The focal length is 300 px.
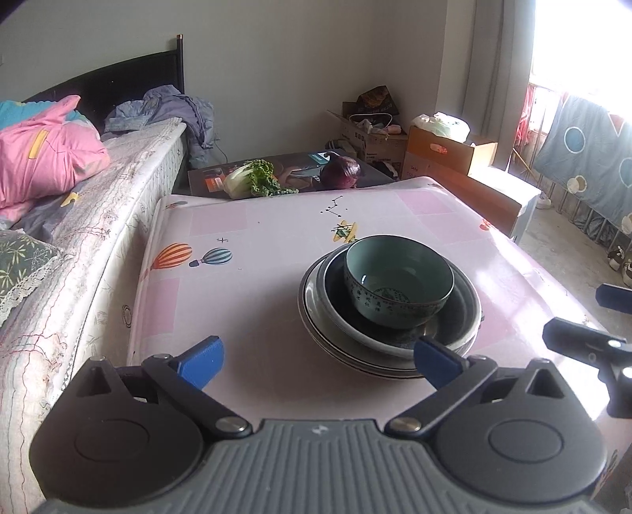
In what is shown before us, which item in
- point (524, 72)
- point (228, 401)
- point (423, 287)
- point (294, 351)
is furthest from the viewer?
point (524, 72)

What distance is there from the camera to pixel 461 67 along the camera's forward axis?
46.58 inches

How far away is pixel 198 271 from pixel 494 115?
1607 millimetres

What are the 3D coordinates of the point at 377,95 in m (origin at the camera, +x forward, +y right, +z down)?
(1.612, 0.373, -1.098)

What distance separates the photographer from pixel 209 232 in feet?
1.50

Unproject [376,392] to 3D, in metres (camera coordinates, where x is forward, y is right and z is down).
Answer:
(0.256, 0.054, 0.114)

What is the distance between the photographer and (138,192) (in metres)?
0.57

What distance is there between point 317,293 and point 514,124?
1.51 metres

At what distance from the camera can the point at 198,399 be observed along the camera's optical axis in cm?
6.8

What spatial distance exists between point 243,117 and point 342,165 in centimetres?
130.2

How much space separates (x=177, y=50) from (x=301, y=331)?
180.1 cm

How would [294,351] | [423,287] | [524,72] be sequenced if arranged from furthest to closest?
[524,72] > [423,287] > [294,351]

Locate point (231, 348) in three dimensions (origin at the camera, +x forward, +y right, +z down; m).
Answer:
(0.287, -0.089, 0.082)

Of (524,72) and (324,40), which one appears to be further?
(324,40)

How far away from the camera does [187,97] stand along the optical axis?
1.26 meters

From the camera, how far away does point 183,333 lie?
29.6 cm

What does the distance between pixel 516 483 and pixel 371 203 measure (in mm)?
549

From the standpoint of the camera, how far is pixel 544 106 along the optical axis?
1.62 metres

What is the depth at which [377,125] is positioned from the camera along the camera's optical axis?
1583 millimetres

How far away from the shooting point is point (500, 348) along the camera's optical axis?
0.965ft

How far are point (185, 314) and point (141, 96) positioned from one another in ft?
5.51

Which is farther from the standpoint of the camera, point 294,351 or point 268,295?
point 268,295
